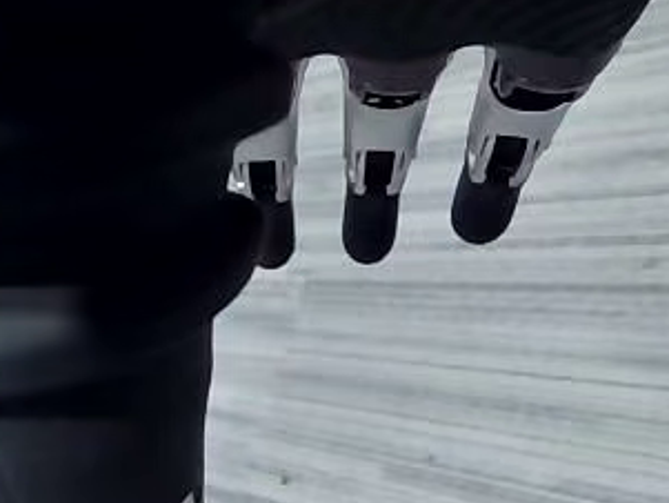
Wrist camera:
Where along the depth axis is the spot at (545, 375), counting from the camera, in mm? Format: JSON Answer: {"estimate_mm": 652}
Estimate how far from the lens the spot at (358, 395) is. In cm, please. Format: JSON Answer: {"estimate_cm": 75.0}
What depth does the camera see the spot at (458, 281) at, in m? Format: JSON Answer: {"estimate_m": 0.760}
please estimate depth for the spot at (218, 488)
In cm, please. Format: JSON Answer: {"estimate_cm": 78.3}
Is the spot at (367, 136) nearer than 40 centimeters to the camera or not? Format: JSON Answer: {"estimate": true}
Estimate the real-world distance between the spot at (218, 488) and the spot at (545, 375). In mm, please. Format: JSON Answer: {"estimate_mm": 404}
